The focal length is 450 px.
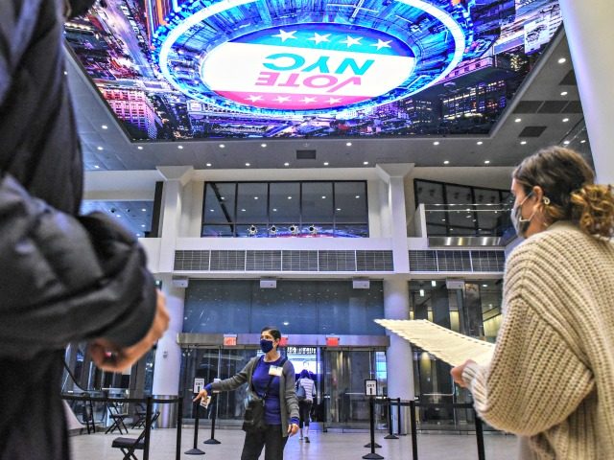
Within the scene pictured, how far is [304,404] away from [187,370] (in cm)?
627

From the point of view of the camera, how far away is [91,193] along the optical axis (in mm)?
17828

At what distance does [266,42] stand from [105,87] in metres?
4.63

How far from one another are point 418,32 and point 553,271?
404 inches

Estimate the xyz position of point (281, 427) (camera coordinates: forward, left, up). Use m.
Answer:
(4.27, 0.24, -1.88)

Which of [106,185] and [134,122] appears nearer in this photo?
[134,122]

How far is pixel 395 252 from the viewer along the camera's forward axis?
15.2 meters

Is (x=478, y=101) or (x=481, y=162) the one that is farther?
(x=481, y=162)

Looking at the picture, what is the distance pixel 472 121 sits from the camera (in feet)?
44.3

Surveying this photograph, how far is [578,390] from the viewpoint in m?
1.05

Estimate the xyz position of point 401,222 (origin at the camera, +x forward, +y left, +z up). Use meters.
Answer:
(15.54, -3.28, 0.25)

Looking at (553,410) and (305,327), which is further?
(305,327)

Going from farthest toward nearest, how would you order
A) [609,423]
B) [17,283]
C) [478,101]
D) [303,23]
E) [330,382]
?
[330,382], [478,101], [303,23], [609,423], [17,283]

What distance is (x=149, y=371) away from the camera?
16.4 metres

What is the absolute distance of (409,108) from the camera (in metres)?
12.9

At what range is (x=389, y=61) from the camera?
36.3 ft

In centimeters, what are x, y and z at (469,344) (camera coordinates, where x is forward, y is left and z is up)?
(128, -47, -33)

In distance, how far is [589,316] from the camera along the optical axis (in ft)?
3.59

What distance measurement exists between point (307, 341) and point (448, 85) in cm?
941

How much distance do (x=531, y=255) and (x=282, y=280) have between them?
15.9 metres

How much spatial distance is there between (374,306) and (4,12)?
16500mm

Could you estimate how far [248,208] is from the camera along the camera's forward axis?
17562 mm

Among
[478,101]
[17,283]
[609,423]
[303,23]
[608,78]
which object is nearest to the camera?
[17,283]
